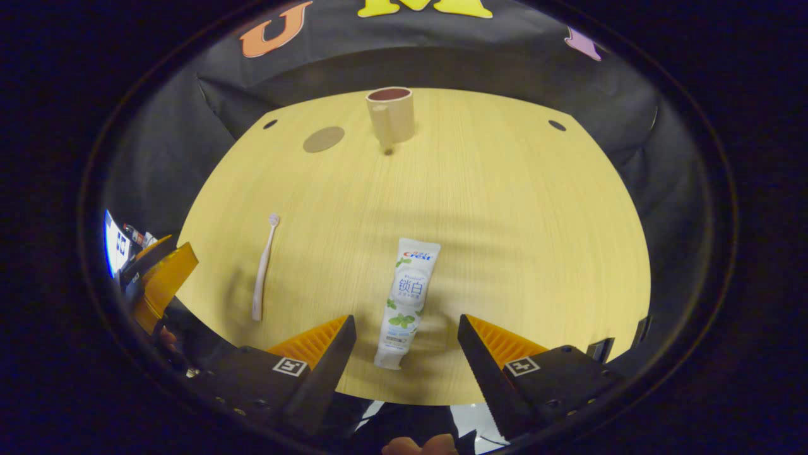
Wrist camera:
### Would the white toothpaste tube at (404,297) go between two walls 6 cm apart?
yes

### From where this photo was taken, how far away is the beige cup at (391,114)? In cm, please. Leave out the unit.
28

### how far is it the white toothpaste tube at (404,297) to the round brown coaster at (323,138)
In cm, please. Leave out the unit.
37

